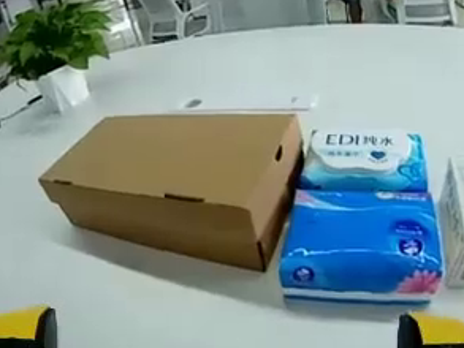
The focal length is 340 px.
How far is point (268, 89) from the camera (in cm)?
66.9
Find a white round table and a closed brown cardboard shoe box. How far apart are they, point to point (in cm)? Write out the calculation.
White round table: pixel (159, 304), depth ≈ 31.4 cm
Closed brown cardboard shoe box: pixel (182, 177), depth ≈ 31.7 cm
Offset in the image plane ≈ 13.0 cm
Depth offset = 31.7 - 31.4 = 0.3 cm
Straight-line distance = √(offset in the image plane² + depth offset²) = √(13.0² + 0.3²) = 13.0 cm
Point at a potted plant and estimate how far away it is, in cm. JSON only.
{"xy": [56, 35], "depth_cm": 79.6}
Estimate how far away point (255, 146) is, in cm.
32.8
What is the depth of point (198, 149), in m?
0.349
